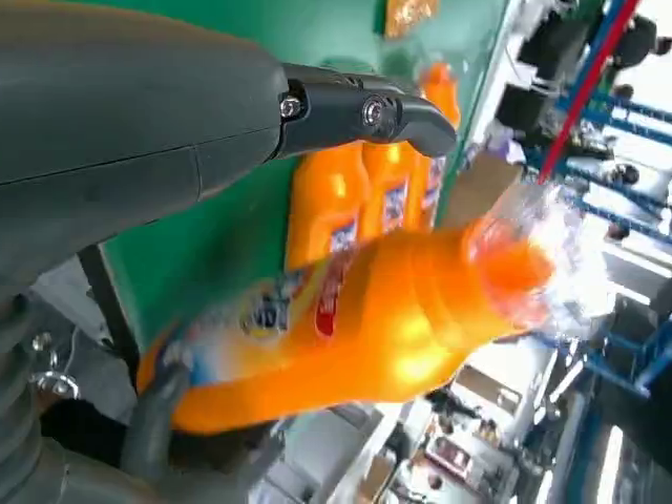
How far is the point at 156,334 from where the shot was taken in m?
0.377

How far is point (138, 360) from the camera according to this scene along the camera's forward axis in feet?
1.240

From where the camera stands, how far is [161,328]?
14.96 inches

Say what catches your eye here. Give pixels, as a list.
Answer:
- green table (201,247)
- blurred orange bottle (357,327)

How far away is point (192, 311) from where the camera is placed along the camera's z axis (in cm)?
40.8
